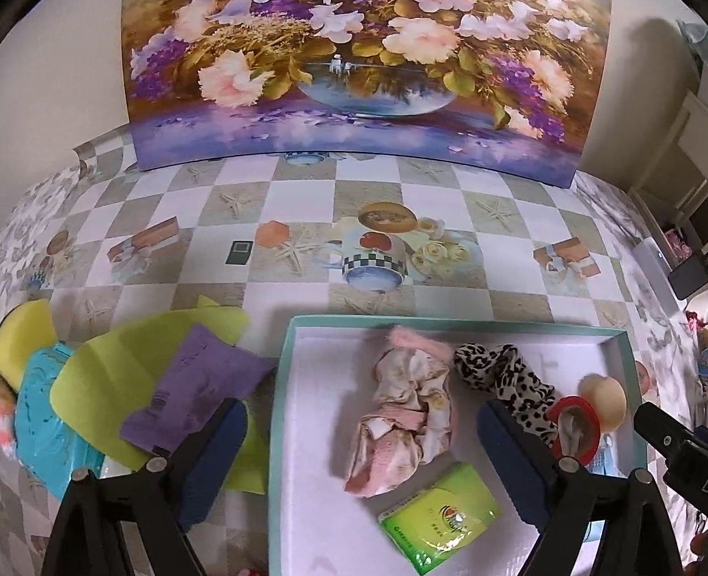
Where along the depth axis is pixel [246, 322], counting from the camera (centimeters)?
21.3
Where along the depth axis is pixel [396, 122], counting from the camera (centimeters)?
30.0
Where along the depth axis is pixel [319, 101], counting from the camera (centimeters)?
28.4
